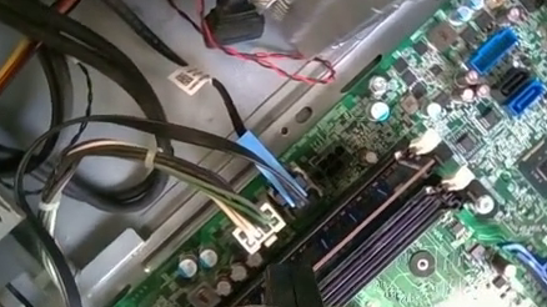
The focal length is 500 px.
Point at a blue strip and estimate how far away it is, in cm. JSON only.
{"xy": [284, 184], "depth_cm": 19.6}
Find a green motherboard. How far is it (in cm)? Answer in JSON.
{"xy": [545, 162], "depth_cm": 22.1}
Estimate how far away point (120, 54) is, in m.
0.180
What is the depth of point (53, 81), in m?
0.186
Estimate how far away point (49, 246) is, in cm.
17.8
